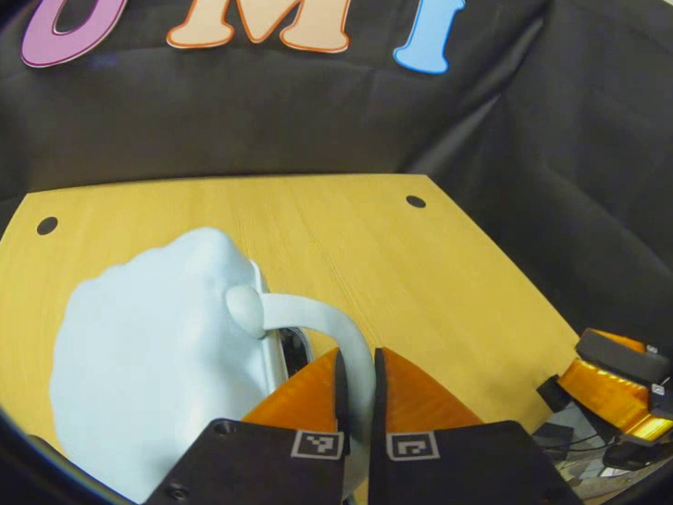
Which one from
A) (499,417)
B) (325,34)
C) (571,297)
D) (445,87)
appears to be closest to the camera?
(499,417)

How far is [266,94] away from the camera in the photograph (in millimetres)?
479

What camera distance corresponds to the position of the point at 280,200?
604 millimetres

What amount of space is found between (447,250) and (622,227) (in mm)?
565

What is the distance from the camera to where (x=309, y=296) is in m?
0.45

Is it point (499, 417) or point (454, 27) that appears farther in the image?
point (454, 27)

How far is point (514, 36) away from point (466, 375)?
953 millimetres

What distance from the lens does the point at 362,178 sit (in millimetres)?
748

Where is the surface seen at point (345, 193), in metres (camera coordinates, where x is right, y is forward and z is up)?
(0.020, 0.680, 0.157)

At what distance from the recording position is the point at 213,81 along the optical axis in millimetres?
413

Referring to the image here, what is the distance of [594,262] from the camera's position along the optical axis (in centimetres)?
63.8

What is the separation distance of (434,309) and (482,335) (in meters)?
0.10

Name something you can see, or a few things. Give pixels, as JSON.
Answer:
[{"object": "pale blue suitcase lid", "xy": [155, 373]}]

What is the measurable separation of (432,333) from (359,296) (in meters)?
0.13

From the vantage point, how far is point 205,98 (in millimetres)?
437

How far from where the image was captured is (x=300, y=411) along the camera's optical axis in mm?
87

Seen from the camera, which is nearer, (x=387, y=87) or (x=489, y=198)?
(x=387, y=87)

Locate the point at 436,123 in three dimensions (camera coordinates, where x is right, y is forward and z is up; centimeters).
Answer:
(26.3, 69.3, 39.1)
